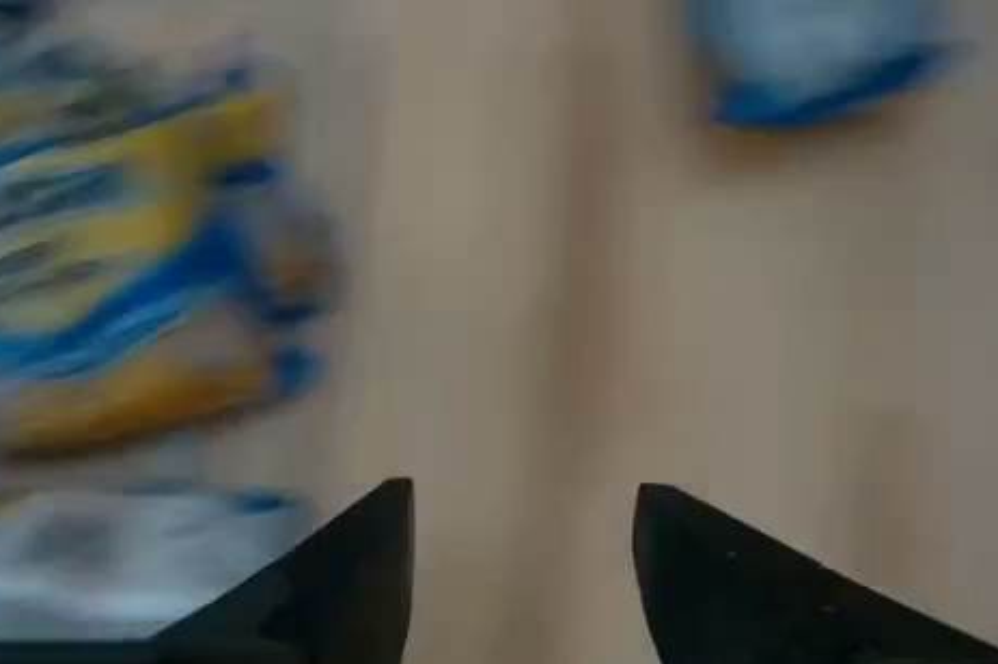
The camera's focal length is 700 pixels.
the blue-and-yellow noodle packet near (820,57) distance from fingertips (meters) = 0.286
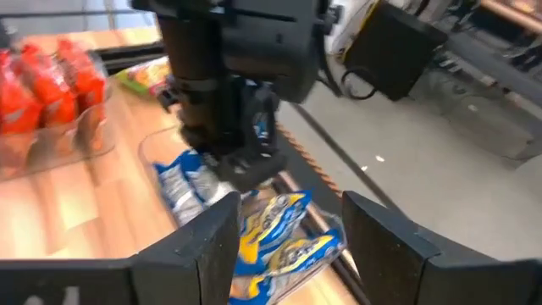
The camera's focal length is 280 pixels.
the orange packet near (21,107) distance from fingertips (meters) = 0.418
